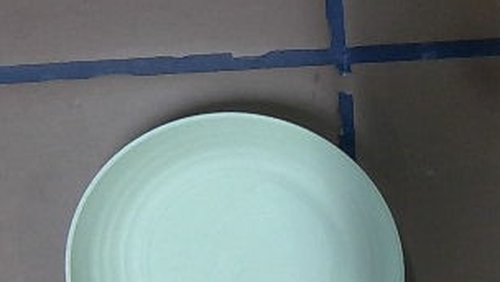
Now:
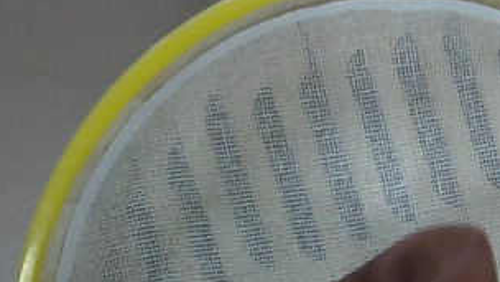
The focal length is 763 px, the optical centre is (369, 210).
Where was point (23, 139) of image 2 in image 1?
out of view
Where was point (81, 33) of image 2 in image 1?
out of view
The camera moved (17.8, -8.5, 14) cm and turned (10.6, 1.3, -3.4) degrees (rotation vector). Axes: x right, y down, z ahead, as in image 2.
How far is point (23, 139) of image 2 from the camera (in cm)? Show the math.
Match in image 1: out of view, so can't triangulate
Depth ≈ 31.4 cm
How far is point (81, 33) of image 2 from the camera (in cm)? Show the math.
Match in image 1: out of view, so can't triangulate
Depth ≈ 31.2 cm
